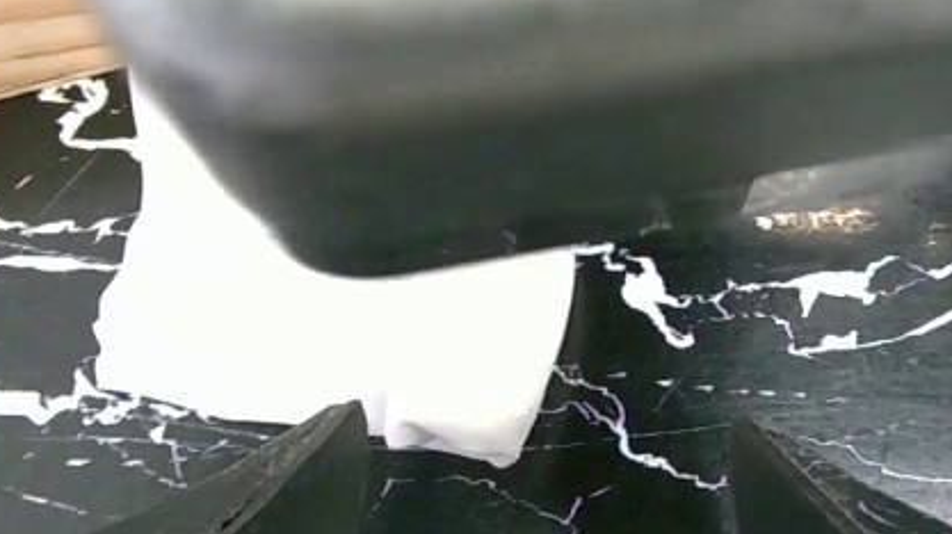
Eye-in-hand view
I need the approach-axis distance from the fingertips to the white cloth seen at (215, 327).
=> The fingertips would draw even with the white cloth seen at (215, 327) after a forward move of 4.9 centimeters.
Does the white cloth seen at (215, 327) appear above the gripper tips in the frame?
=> Yes.
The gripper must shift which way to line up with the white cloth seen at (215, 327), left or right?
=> Relative to the gripper, the white cloth seen at (215, 327) is on the left.
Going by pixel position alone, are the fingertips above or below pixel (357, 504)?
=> In the camera image, the fingertips are above pixel (357, 504).
